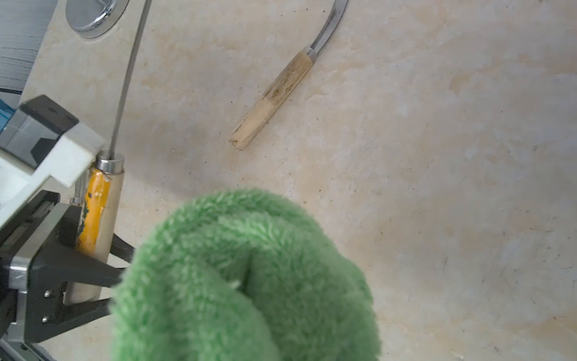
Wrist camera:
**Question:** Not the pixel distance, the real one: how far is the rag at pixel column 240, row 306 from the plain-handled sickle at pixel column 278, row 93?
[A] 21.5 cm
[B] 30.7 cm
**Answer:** B

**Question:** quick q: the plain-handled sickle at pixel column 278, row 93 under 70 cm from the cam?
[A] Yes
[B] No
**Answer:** A

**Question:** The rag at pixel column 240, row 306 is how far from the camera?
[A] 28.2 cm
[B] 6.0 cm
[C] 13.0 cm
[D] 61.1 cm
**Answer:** B

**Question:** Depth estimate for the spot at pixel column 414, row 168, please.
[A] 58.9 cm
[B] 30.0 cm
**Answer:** B

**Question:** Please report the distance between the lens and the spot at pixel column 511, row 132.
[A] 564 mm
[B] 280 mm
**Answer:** B

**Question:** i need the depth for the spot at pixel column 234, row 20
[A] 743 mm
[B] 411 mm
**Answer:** B

